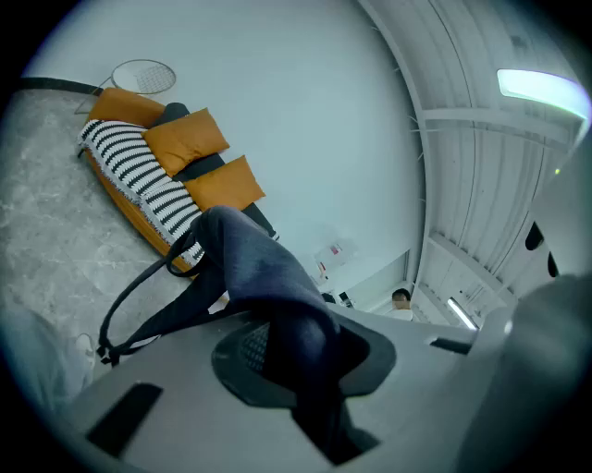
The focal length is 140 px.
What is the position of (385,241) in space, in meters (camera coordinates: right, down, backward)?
(1.366, 0.089, -1.954)

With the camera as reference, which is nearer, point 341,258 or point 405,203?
point 341,258

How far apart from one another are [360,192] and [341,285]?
1518 millimetres

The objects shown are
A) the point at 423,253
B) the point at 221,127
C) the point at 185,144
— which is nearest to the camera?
the point at 185,144

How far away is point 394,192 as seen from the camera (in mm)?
1563

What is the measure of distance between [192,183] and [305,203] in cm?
100.0

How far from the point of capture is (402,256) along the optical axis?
260.0cm

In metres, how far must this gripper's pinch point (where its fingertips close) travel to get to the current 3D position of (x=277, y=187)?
1.265

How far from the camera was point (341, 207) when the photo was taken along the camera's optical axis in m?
1.507

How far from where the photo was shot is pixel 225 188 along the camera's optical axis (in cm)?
92.0

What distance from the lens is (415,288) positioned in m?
3.034

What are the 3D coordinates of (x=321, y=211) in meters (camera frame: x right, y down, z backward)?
(0.262, -0.267, -1.473)

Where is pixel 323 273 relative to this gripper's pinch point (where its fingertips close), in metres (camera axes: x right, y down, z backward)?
(0.276, 0.359, -1.354)

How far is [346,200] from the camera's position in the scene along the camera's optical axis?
1481 millimetres

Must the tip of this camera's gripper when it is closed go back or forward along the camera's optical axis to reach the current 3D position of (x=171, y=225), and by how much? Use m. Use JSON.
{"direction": "forward", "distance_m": 0.471}

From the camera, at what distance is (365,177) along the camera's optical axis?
1.392m

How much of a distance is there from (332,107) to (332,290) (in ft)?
8.065

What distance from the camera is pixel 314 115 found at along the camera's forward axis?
99.7 cm

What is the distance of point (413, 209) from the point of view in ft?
5.819

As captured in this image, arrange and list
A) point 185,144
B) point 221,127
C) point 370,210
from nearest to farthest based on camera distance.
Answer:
point 185,144 → point 221,127 → point 370,210

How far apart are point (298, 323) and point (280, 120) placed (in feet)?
4.490

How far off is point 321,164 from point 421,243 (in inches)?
103.38

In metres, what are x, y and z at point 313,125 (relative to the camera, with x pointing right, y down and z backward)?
(0.142, -0.982, -1.042)

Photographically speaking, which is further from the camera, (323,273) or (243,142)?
(323,273)

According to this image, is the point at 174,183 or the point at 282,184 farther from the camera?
the point at 282,184

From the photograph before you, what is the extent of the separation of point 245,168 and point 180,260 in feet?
2.676

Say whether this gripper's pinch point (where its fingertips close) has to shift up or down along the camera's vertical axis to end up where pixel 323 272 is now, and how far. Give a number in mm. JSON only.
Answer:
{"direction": "down", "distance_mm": 343}
